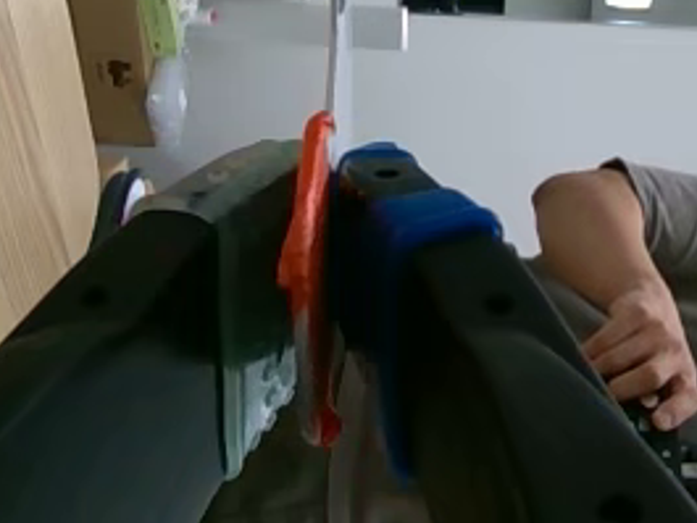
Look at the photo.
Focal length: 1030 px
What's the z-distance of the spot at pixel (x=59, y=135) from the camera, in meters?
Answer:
Approximately 0.561 m.
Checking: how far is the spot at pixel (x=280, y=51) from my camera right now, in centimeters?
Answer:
Looks like 225.6 cm.
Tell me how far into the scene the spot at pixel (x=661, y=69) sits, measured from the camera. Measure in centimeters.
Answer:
Depth: 221.0 cm.
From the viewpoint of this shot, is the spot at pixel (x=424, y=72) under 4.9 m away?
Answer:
yep
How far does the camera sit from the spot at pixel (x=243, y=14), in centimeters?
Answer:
Approximately 220.2 cm.
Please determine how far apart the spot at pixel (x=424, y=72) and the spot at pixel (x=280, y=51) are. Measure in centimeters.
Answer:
Best guess: 32.3 cm.
